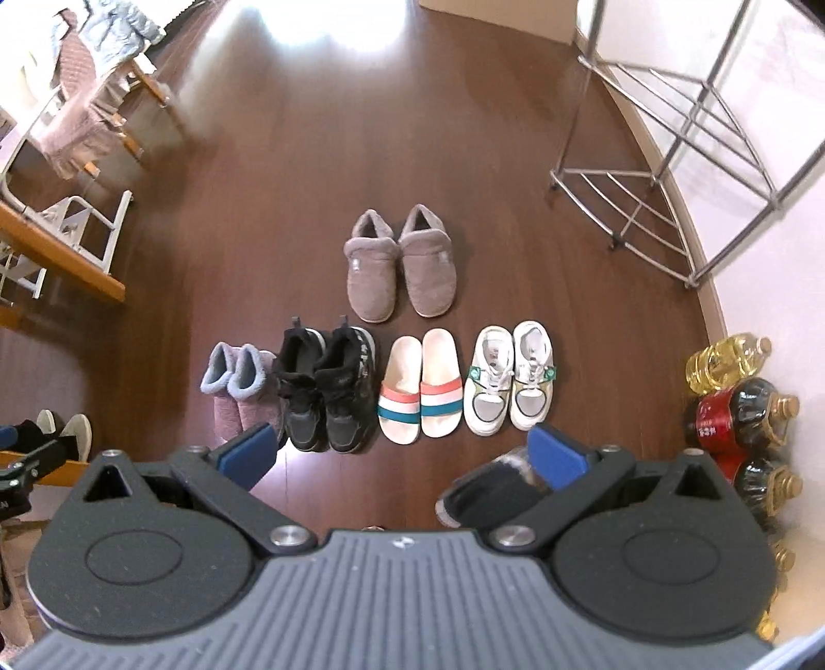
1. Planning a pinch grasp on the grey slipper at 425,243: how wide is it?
4.6 inches wide.
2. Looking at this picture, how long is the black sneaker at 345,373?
11.4 inches, roughly.
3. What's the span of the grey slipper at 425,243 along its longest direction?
About 10.8 inches.
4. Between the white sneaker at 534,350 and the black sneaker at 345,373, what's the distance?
Roughly 16.0 inches.
